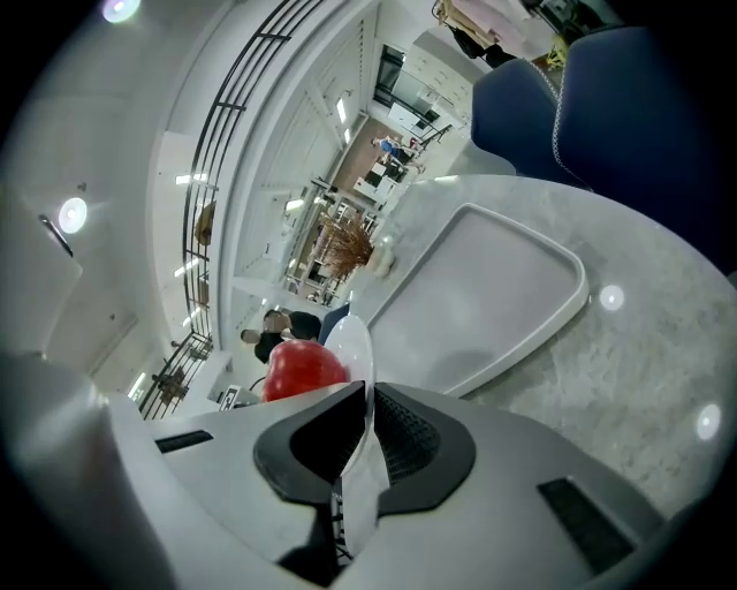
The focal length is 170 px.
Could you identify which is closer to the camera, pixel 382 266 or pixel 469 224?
pixel 469 224

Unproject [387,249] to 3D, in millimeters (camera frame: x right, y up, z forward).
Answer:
(58, 158, 548)

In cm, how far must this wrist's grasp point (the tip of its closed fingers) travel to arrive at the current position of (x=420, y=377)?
17.8

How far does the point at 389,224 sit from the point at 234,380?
19.517 feet

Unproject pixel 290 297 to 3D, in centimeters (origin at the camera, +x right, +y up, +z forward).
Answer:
(-141.5, 1.1, 296.9)

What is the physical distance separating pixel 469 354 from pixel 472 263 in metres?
0.13

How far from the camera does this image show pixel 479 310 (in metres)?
0.20

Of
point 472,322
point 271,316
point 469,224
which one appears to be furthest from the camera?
point 271,316

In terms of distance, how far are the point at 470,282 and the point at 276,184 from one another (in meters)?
4.12

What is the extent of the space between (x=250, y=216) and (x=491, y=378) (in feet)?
10.88

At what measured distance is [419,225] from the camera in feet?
1.57

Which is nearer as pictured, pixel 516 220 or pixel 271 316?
pixel 516 220

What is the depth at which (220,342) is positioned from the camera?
3.46 m

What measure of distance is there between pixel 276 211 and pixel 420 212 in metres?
4.28

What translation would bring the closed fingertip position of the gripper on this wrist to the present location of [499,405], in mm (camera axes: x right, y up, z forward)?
(138, -55, 29)

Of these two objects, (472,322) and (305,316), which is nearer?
(472,322)

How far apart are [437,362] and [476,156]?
9.967 feet

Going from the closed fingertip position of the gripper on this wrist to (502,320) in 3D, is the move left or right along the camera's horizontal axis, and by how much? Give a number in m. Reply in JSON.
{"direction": "right", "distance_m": 0.155}

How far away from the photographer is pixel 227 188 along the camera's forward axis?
1752mm

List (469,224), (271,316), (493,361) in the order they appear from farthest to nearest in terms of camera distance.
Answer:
(271,316) > (469,224) > (493,361)

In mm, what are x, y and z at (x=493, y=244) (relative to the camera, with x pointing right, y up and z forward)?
(174, 75, 209)

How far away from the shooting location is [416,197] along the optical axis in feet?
1.98

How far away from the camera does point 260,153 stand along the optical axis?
1655mm

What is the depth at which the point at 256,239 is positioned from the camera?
11.014ft

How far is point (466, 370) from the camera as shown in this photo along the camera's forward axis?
181mm

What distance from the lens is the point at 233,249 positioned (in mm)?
2337

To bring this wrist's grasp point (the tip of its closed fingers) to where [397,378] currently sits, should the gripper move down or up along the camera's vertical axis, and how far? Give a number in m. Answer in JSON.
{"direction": "down", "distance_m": 0.090}
